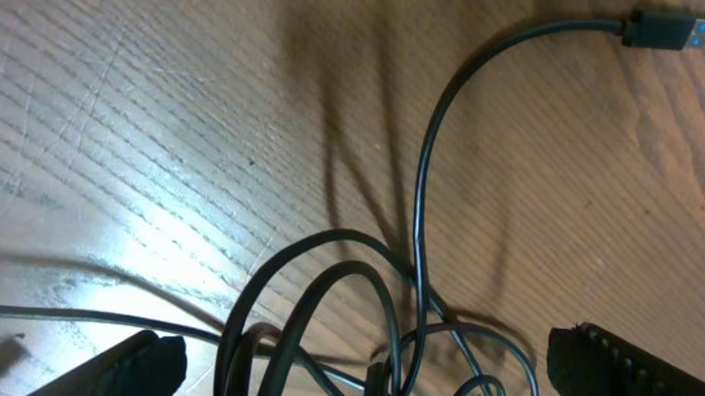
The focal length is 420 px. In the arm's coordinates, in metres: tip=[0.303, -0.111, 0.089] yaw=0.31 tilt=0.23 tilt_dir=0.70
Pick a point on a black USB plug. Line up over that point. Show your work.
Black USB plug: at (670, 31)
Going straight down, the gripper lands at: (317, 202)
Error right in the picture ≈ 0.159 m
Error up in the picture ≈ 0.074 m
Picture right, in the arm's axes = (cos(yaw), sin(yaw)) = (cos(0.31), sin(0.31)) = (0.952, 0.305)
Picture up, in the arm's axes = (-sin(yaw), cos(yaw)) = (-0.305, 0.952)
Move = error right * picture right + error up * picture up = 0.159 * (0.952, 0.305) + 0.074 * (-0.305, 0.952) = (0.129, 0.119) m
Goal = tip + move = (0.303, -0.111) + (0.129, 0.119) = (0.432, 0.008) m
Distance to move = sqrt(0.129^2 + 0.119^2) = 0.176 m
Lined up before the move (within 0.02 m)? 0.176 >= 0.02, so no
